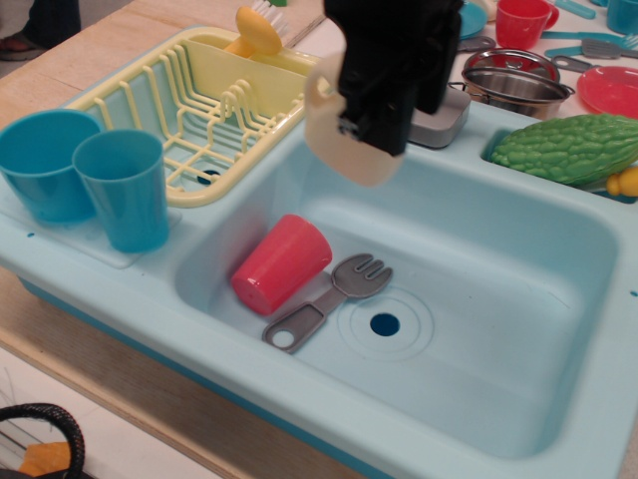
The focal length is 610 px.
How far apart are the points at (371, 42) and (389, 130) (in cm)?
4.9
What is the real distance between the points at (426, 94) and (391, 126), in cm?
5.0
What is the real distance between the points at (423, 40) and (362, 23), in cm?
2.7
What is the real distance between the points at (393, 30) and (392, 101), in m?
0.029
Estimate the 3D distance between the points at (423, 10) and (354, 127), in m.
0.053
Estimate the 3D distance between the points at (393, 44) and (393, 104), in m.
0.025
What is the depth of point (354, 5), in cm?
25.5
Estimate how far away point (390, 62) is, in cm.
24.6
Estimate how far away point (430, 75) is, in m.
0.301
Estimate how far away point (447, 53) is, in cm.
28.5
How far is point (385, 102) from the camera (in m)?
0.264
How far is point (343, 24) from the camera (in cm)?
26.1
